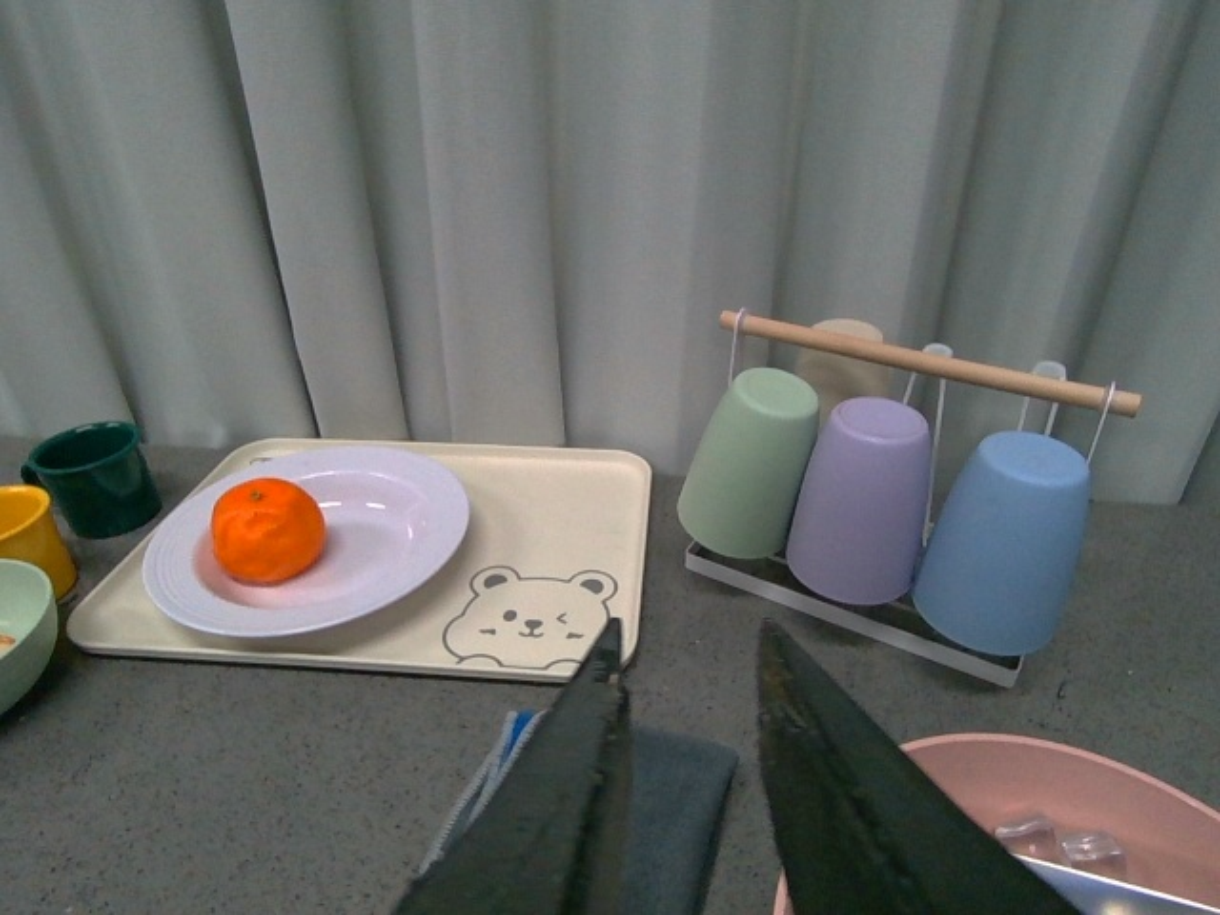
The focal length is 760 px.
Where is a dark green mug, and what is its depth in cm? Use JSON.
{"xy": [90, 467], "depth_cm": 58.2}
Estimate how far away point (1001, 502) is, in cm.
38.2
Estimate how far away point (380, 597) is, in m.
0.50
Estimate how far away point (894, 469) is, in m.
0.41
